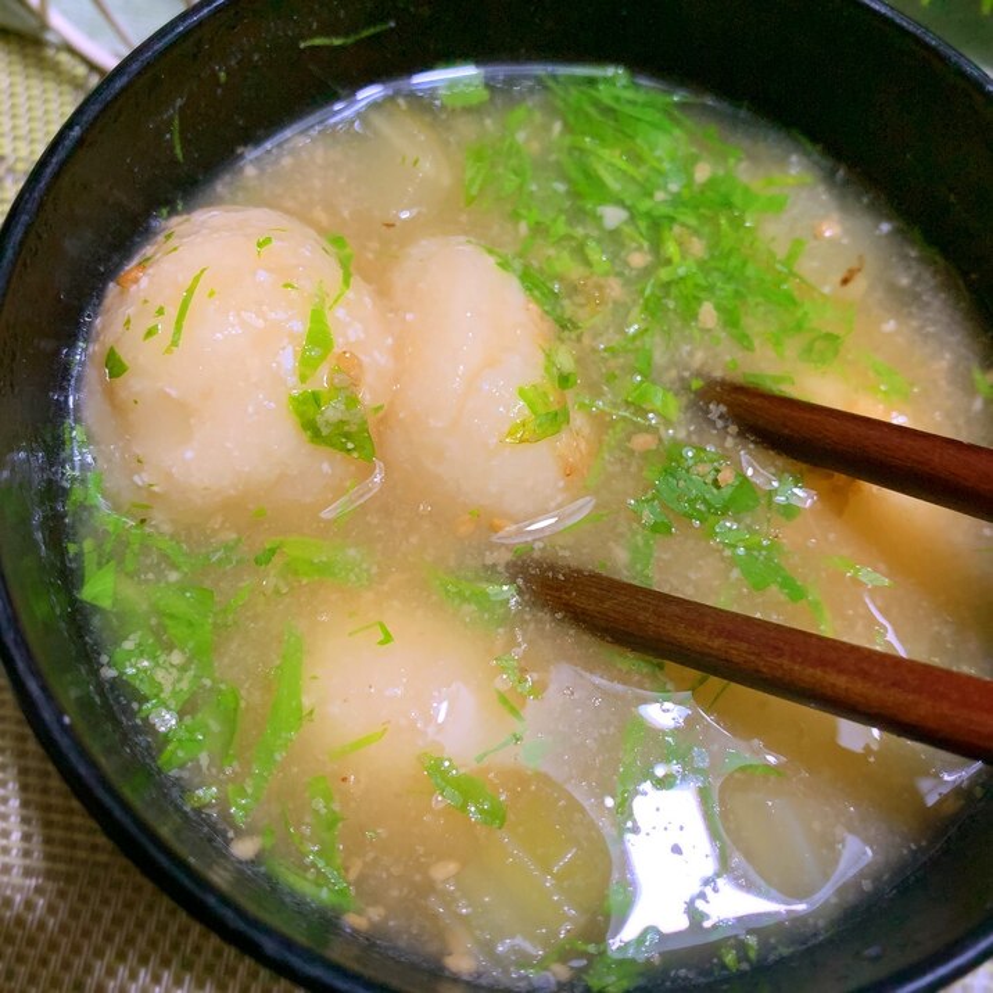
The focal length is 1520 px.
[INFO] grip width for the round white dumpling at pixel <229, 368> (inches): 1.4
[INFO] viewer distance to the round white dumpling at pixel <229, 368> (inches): 6.7
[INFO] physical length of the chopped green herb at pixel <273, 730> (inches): 0.9
